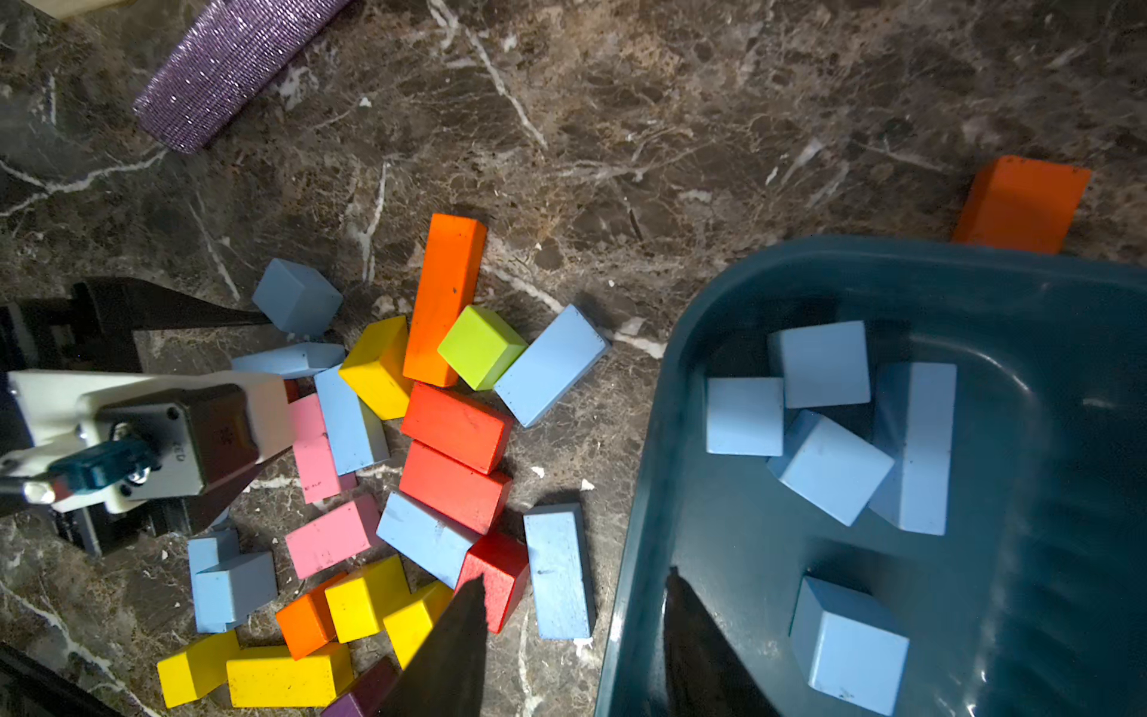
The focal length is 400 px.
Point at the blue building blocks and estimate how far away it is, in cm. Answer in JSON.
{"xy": [828, 464], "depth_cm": 15.8}
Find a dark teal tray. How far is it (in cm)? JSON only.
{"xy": [930, 258], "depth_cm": 12.2}
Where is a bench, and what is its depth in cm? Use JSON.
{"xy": [682, 123], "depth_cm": 20.4}
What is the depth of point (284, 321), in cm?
23.7
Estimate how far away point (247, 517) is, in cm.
28.6
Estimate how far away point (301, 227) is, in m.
0.271
